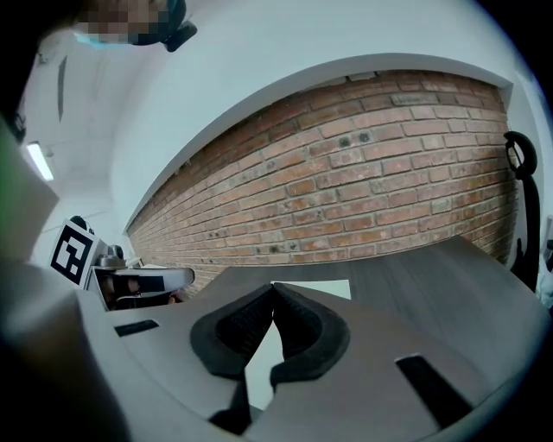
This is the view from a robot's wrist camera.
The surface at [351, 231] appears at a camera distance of 45 cm.
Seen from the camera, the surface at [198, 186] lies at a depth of 69 cm.
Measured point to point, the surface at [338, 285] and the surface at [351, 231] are 22 cm apart.
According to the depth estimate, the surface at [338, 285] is 31 cm from the camera.
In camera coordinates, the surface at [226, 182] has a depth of 61 cm.
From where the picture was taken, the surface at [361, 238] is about 44 cm away.
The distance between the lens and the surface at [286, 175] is 49 cm.
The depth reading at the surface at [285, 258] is 59 cm.
